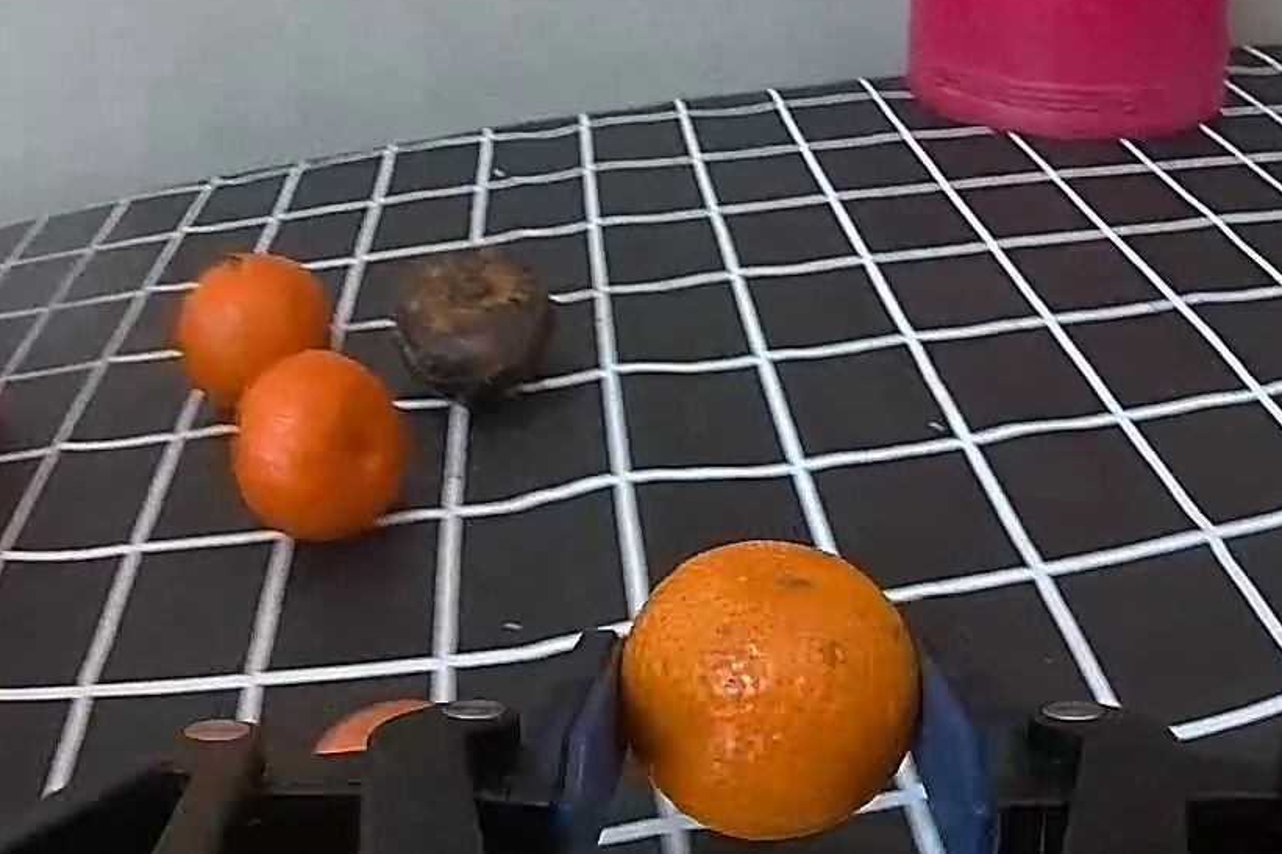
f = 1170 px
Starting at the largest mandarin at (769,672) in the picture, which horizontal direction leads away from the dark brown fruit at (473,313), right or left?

Right

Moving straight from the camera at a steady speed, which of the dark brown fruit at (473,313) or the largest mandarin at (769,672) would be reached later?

The dark brown fruit

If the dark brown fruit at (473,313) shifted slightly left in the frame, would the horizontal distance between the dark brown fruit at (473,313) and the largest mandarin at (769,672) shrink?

No

